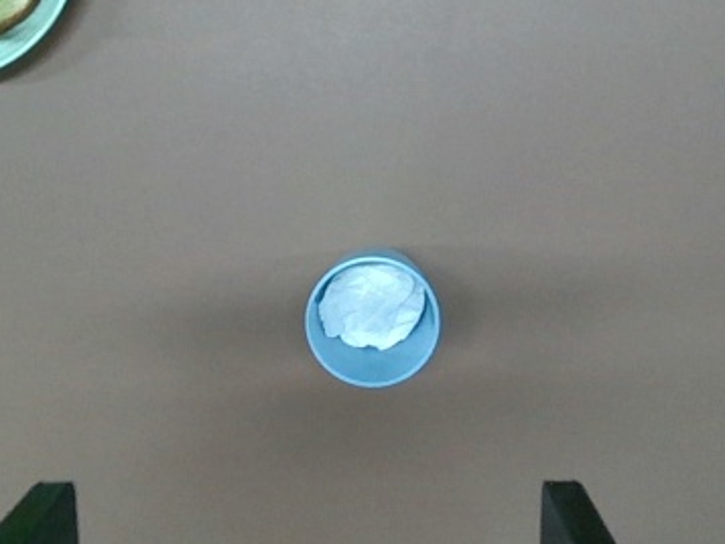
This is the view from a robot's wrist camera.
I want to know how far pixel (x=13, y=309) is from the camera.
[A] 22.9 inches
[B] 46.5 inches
[A] 22.9 inches

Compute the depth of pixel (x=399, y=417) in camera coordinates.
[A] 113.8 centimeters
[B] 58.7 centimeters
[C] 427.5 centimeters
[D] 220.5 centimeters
[B] 58.7 centimeters

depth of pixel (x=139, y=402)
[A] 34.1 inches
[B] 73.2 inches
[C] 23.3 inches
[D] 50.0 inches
[C] 23.3 inches

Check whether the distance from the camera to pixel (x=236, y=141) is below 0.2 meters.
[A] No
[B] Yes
[A] No

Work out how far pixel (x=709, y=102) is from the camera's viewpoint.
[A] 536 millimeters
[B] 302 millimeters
[A] 536 millimeters

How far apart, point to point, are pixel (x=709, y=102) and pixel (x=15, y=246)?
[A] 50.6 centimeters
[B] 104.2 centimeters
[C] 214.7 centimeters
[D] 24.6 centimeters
[A] 50.6 centimeters

